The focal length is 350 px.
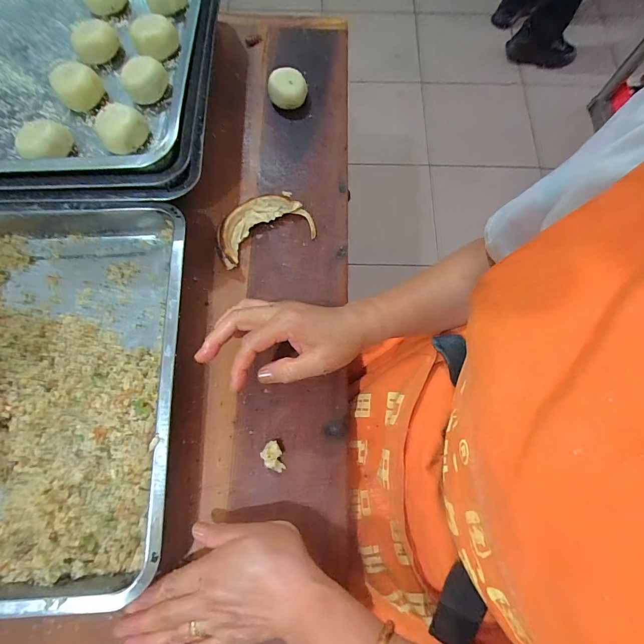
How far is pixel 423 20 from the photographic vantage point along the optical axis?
53.20 inches

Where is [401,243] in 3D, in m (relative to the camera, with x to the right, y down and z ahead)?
(0.309, -0.303, 1.361)

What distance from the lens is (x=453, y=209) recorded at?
1.314 m

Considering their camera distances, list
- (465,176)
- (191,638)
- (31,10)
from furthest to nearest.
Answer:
(465,176) > (31,10) > (191,638)

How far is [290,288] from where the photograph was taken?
432 mm

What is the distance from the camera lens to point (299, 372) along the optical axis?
0.315 m

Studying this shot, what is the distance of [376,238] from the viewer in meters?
1.352

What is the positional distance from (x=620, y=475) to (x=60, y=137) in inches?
20.87

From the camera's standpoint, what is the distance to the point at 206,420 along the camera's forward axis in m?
0.381

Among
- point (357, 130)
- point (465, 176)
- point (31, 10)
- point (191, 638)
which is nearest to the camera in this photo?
point (191, 638)

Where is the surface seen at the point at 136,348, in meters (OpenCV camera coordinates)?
(-0.205, 0.030, 0.390)

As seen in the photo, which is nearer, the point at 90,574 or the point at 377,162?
the point at 90,574

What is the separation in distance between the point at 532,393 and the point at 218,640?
12.64 inches

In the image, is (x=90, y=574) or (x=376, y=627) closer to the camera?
(x=376, y=627)

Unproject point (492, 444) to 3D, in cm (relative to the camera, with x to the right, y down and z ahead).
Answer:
(9.3, 6.7, 19.2)

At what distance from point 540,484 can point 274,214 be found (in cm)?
38.8

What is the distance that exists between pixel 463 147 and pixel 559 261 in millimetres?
1190

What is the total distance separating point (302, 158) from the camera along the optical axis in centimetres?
48.1

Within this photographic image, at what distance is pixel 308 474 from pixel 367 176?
3.566 ft

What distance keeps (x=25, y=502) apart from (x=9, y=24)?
0.591 meters

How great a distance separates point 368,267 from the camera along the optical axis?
1116 millimetres

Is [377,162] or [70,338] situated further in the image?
[377,162]

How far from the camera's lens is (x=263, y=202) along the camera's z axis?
1.447ft
